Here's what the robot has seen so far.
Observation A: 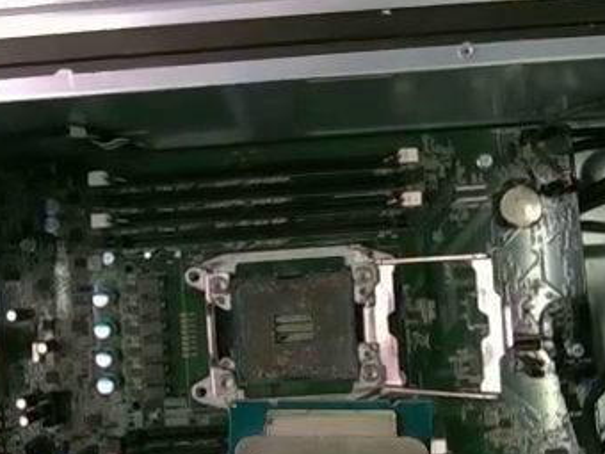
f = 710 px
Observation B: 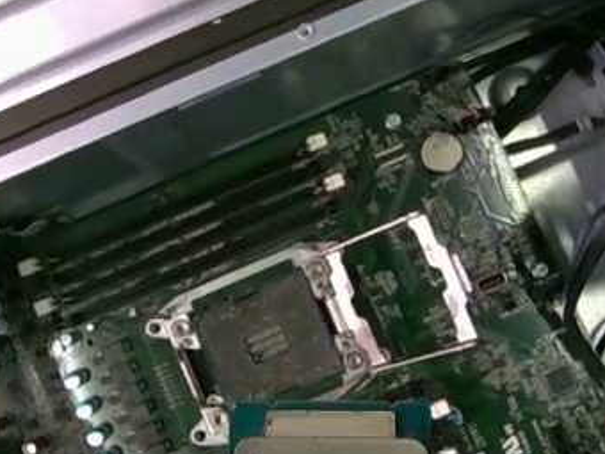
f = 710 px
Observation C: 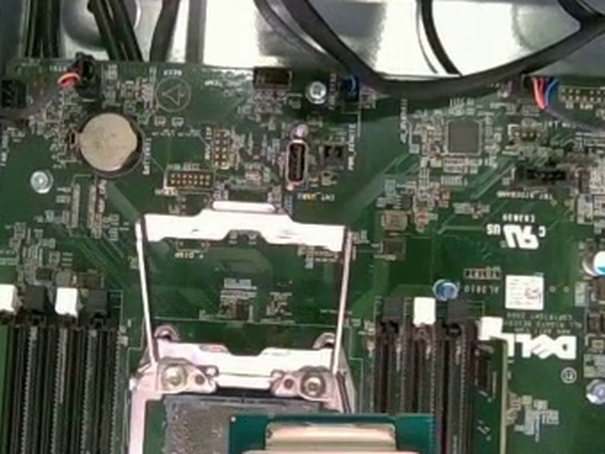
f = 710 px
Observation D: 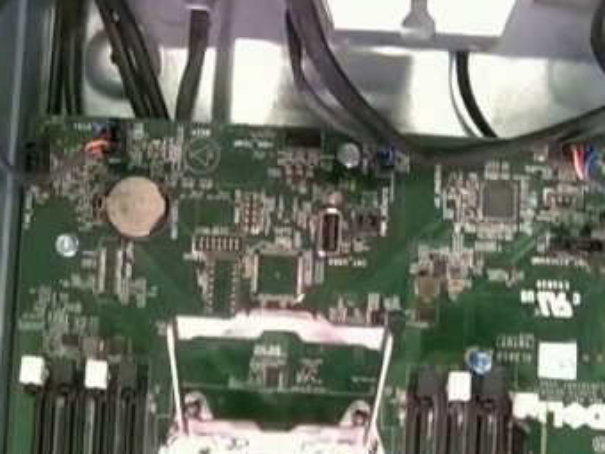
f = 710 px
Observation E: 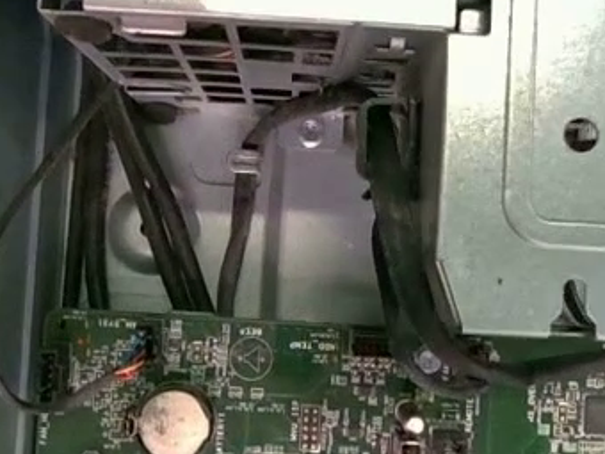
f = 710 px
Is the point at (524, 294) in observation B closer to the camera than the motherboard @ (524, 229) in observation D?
No
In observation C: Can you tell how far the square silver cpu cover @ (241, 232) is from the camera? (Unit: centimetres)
About 24.4 cm
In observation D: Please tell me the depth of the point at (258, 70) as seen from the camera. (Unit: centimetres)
About 25.6 cm
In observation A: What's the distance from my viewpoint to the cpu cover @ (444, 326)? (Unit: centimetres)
About 34.4 cm
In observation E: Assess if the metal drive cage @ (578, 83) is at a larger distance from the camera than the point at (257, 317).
No
